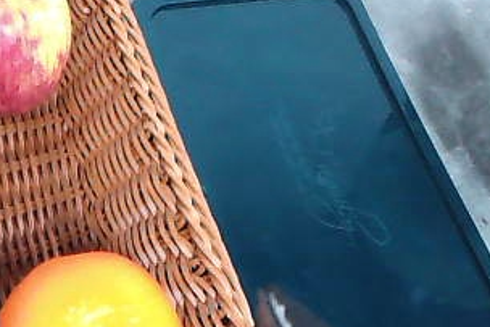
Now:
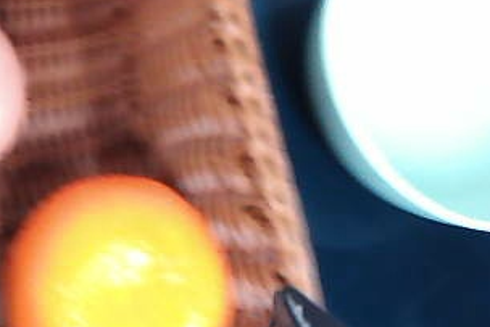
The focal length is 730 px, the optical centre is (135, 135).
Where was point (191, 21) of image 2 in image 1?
[127, 126]
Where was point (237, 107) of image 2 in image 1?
[174, 186]
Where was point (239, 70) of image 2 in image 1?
[171, 156]
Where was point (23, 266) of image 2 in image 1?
out of view
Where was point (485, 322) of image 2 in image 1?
out of view
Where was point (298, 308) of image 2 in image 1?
on the gripper
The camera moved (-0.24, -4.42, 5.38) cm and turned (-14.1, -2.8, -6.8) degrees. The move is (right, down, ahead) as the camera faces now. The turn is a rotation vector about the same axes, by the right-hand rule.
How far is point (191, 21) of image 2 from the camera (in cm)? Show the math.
Match in image 1: (127, 126)
Lens distortion: small
With the camera's turn undone = (127, 126) rotated by (14.1, 2.8, 6.8) degrees = (175, -56)
Disparity in y = -56 − 21 = -77 px
Pixels from centre = -56 − 135 = -191 px
Depth = (focal length × move down − pixels from centre × move ahead) ÷ disparity = (730 × (-4.42) − (-191) × 5.38) ÷ (-77) = (-3226.6 − (-1027.58)) ÷ (-77) = -2199.02 ÷ (-77) = 28.6 cm
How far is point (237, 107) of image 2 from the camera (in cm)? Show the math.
Match in image 1: (174, 186)
Lens distortion: small
With the camera's turn undone = (174, 186) rotated by (14.1, 2.8, 6.8) degrees = (215, 12)
Disparity in y = 12 − 107 = -95 px
Pixels from centre = 12 − 135 = -123 px
Depth = (focal length × move down − pixels from centre × move ahead) ÷ disparity = (730 × (-4.42) − (-123) × 5.38) ÷ (-95) = (-3226.6 − (-661.74)) ÷ (-95) = -2564.86 ÷ (-95) = 27.0 cm
